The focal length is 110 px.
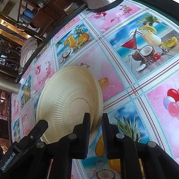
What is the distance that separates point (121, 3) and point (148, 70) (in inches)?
9.23

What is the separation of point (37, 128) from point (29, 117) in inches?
8.16

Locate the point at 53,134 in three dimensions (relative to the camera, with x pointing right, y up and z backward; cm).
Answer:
(-6.5, -8.2, -17.1)

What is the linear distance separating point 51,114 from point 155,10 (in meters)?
0.317

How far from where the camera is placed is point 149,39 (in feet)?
0.490

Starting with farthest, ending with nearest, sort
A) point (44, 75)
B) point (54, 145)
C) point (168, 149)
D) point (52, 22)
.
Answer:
point (52, 22)
point (44, 75)
point (168, 149)
point (54, 145)

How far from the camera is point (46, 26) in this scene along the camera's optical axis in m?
1.542

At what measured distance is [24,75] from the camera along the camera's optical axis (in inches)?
17.95

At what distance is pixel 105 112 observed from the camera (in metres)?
0.161

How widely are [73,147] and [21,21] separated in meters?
3.471

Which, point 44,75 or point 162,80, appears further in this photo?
point 44,75

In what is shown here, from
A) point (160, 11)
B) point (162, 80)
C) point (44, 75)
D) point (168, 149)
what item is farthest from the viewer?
point (44, 75)

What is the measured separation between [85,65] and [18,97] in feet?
1.382

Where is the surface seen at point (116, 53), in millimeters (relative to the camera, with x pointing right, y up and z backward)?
(49, 68, -183)

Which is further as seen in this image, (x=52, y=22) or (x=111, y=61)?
(x=52, y=22)

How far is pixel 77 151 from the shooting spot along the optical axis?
6.6cm

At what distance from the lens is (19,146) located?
0.101 meters

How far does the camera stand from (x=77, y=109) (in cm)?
17.6

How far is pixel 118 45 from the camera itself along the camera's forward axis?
0.185 meters

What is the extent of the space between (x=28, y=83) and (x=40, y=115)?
28.4cm

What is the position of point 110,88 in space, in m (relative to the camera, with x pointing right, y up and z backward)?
(0.035, 0.002, -0.169)

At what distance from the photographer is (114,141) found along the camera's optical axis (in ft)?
0.237

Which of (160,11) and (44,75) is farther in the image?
(44,75)
